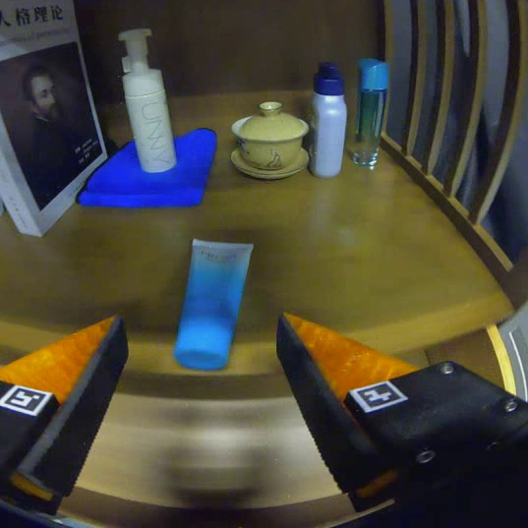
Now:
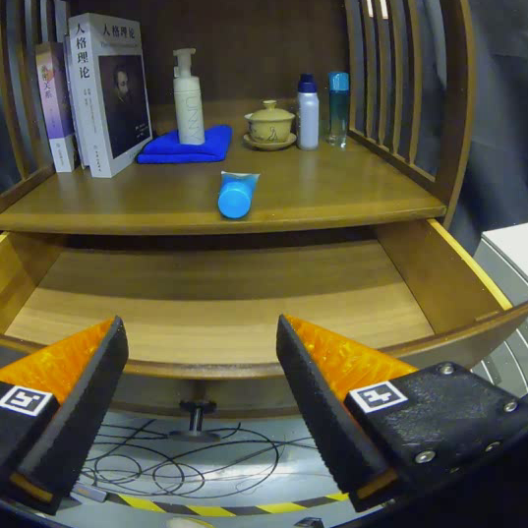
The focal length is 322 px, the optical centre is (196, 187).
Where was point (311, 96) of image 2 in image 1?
[334, 101]
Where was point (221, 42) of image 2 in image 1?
[200, 11]
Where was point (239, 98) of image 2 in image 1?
[227, 92]
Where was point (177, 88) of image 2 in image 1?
[129, 89]
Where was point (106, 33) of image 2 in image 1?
[4, 25]
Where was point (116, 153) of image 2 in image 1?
[44, 200]
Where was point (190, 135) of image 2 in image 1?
[153, 157]
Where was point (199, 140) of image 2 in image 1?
[167, 163]
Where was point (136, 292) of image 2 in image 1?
hidden
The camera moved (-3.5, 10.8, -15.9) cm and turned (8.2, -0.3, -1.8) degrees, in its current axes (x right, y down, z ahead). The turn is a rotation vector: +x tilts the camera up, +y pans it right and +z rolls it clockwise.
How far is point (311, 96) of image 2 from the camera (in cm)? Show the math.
Same point in image 1: (334, 101)
Lens distortion: too large to triangulate
Depth by eye ≈ 44.7 cm
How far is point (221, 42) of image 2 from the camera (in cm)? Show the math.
Same point in image 1: (200, 11)
Lens distortion: too large to triangulate
Depth by eye ≈ 53.0 cm
